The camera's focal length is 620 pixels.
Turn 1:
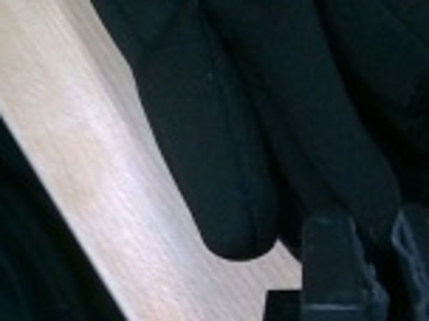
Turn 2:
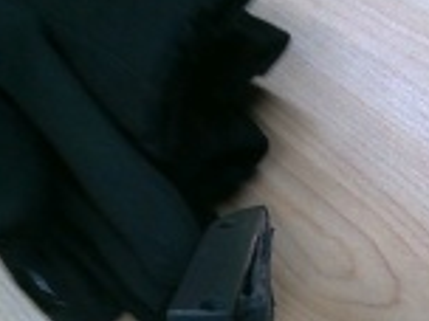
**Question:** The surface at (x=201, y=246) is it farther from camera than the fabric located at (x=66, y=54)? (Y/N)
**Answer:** N

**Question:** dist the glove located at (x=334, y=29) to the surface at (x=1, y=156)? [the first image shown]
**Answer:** approx. 18cm

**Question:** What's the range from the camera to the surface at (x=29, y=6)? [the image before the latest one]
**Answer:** approx. 22cm

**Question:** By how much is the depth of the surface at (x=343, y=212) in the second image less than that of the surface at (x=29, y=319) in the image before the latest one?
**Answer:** 5cm

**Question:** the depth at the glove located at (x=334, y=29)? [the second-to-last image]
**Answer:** approx. 13cm

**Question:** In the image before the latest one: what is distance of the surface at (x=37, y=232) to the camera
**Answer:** approx. 24cm

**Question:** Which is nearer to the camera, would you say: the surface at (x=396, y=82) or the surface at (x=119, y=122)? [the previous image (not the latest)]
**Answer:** the surface at (x=396, y=82)

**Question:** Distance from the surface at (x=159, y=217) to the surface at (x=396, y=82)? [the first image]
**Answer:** approx. 9cm

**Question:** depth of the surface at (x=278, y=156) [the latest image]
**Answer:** approx. 18cm

